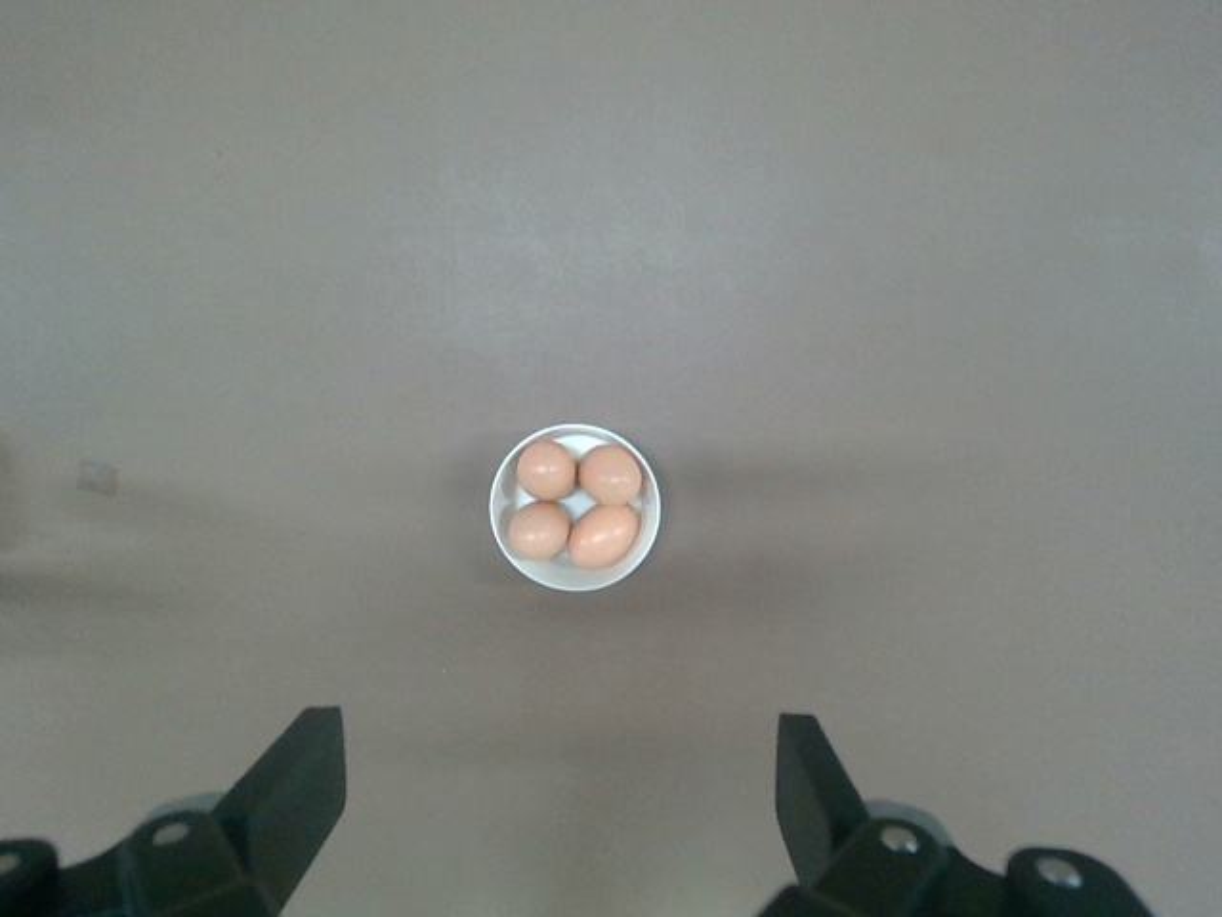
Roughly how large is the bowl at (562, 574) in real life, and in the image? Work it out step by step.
True span ≈ 12.0 cm
Opposite edges: (489, 508), (659, 508)
Apparent span = 659 - 489 = 170 px
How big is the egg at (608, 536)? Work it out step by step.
True span ≈ 4.6 cm
Opposite edges: (569, 539), (636, 534)
Apparent span = sqrt((636 - 569)^2 + (539 - 534)^2) = 67 px
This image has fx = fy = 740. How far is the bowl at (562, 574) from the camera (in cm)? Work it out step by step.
Depth = focal length * true span / apparent span = 740 * 12.0 / 170 = 52.2 cm
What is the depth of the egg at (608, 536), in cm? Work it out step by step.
Depth = focal length * true span / apparent span = 740 * 4.6 / 67 = 50.8 cm
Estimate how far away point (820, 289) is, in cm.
53.5
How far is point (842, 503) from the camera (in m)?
0.56
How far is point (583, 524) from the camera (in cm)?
50.7
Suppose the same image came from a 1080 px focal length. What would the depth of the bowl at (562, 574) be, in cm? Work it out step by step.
Depth = focal length * true span / apparent span = 1080 * 12.0 / 170 = 76.2 cm
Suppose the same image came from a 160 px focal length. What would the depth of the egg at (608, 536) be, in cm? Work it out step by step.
Depth = focal length * true span / apparent span = 160 * 4.6 / 67 = 11.0 cm
